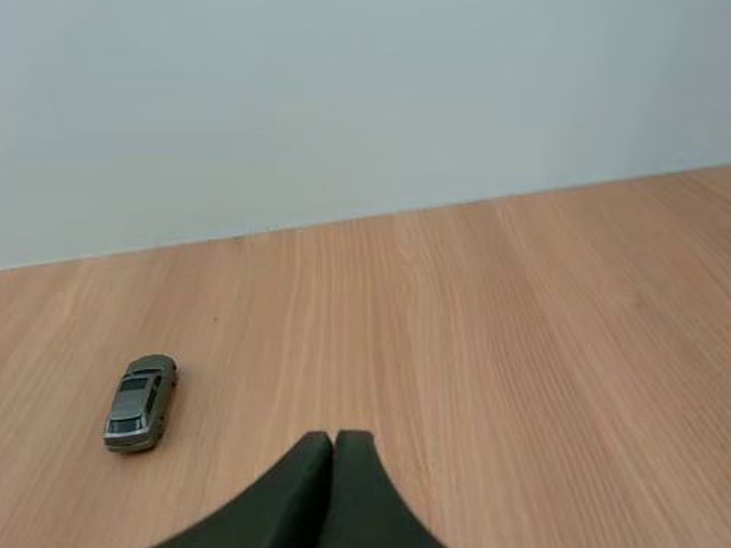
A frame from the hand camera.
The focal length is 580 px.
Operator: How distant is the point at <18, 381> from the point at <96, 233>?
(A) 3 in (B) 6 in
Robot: (B) 6 in
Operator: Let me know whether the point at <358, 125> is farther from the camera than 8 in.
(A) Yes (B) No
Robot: (A) Yes
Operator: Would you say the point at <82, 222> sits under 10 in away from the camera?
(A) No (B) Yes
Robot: (A) No
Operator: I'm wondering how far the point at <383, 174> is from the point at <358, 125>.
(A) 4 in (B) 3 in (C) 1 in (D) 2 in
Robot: (D) 2 in
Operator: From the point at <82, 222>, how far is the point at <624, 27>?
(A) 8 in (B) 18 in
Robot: (B) 18 in
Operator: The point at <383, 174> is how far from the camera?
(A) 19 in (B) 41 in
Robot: (A) 19 in
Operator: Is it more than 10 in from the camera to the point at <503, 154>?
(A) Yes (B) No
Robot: (A) Yes
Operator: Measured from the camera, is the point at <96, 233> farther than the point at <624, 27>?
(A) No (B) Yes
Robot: (B) Yes
